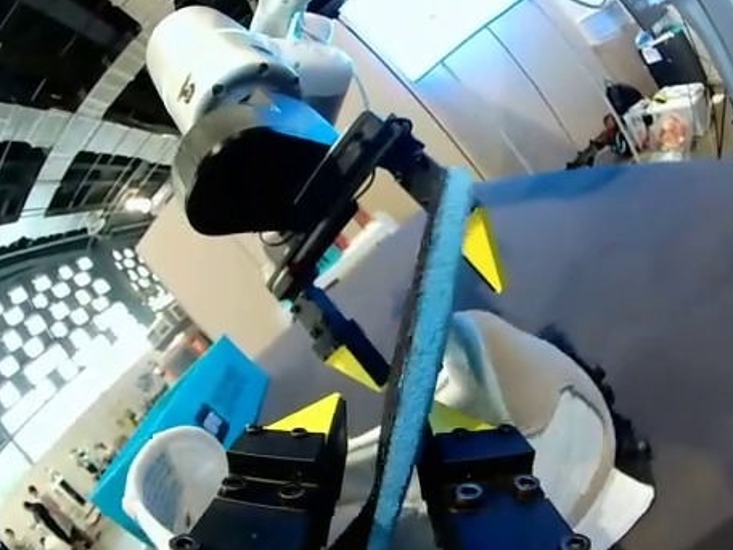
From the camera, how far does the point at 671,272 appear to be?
0.164m

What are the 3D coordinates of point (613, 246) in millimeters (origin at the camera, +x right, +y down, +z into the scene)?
(212, -23, 236)

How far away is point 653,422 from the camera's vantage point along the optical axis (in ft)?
0.370

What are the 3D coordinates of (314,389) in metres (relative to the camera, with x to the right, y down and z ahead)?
(-0.078, 0.170, 0.480)

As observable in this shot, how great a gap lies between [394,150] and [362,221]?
1.882 metres

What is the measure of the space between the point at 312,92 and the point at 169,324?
4.308 metres

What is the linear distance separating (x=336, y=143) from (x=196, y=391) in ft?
1.527

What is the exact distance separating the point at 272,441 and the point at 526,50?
8.737 ft

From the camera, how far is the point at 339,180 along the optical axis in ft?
0.596

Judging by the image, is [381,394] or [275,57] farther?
[381,394]

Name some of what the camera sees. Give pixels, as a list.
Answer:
- insole (415,340)

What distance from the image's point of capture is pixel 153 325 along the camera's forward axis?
373.3 cm

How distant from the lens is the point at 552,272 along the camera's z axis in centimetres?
28.4

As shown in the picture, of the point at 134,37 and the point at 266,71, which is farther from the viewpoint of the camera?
the point at 134,37

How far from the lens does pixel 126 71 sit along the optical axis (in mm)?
3434

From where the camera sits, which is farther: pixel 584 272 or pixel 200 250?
pixel 200 250

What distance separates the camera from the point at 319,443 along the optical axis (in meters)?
0.079

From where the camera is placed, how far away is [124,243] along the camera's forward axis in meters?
6.236
